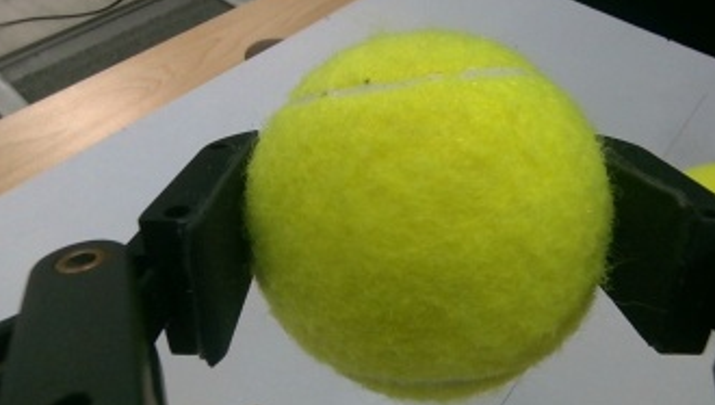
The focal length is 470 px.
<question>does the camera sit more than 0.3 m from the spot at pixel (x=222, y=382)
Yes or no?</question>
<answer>no</answer>
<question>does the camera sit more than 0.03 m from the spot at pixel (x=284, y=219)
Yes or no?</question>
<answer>yes</answer>
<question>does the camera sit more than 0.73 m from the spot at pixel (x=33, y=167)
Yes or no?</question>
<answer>no</answer>
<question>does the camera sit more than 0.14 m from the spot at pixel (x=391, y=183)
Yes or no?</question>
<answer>no</answer>
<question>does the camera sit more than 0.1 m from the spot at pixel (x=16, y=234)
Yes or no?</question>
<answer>yes</answer>
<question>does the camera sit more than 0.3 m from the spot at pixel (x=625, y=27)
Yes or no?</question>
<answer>yes</answer>
